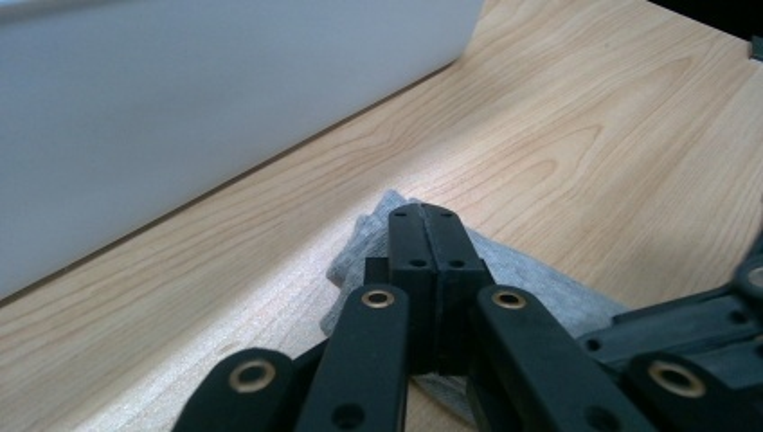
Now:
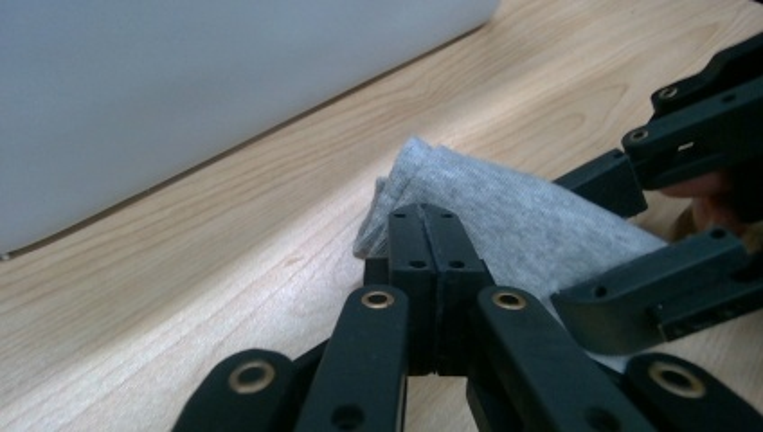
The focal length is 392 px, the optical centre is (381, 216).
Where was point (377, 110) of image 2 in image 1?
[335, 161]
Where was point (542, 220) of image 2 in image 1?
hidden
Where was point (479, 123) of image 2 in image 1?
[444, 173]
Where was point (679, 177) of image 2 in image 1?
moved
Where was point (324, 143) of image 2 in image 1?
[275, 201]
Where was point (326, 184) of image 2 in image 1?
[273, 251]
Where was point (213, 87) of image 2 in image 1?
[139, 155]
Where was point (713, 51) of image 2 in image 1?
[686, 87]
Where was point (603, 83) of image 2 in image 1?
[576, 124]
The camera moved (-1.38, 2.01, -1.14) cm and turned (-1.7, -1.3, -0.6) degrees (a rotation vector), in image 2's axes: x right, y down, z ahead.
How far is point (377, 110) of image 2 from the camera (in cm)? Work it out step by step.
Same point in image 1: (335, 161)
Lens distortion: small
Corrected for the turn = (335, 161) rotated by (1.7, 1.3, 0.6) degrees = (344, 149)
Parallax in y = 149 − 110 = 39 px
Pixels from centre = 149 − 216 = -67 px
Depth = (focal length × move down − pixels from centre × move ahead) / parallax = (392 × 2.01 − (-67) × (-1.14)) / 39 = (787.92 − 76.38) / 39 = 711.54 / 39 = 18.2 cm
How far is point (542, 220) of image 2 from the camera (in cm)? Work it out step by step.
Same point in image 1: hidden, so can't triangulate
Depth by eye ≈ 9.3 cm
